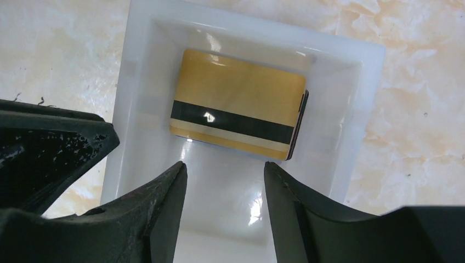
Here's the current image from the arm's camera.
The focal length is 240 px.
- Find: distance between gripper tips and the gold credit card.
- Roughly 0.036 meters.
